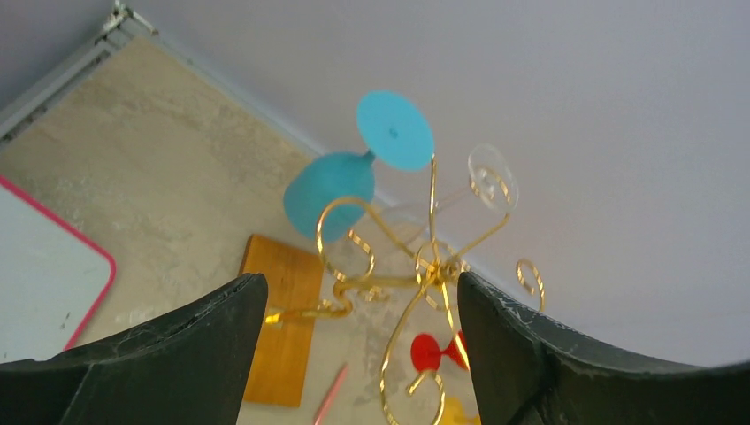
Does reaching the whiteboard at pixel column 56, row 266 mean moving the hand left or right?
Left
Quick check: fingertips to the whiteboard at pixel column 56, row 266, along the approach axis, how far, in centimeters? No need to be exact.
About 12 centimeters
